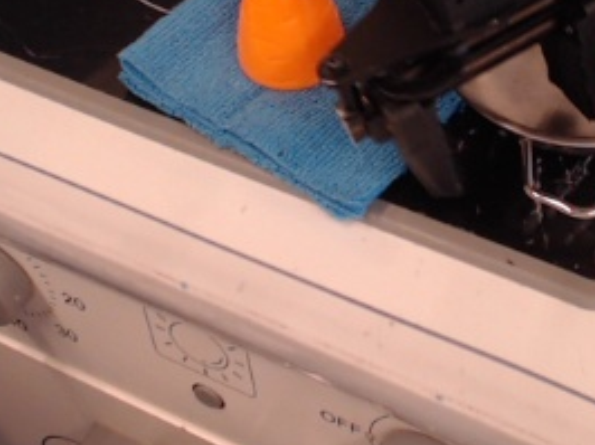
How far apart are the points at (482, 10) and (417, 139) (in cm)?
4.5
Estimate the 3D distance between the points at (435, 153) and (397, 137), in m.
0.016
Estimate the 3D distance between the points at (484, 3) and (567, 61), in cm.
6.1
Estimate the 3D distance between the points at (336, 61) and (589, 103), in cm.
9.3
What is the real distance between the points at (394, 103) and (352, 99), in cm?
1.3
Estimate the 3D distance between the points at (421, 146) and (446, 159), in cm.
1.3
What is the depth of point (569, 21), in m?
0.417
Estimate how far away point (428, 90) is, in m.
0.410
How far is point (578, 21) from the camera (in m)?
0.413
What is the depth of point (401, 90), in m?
0.400
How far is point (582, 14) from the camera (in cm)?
41.3
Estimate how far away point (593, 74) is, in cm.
43.1
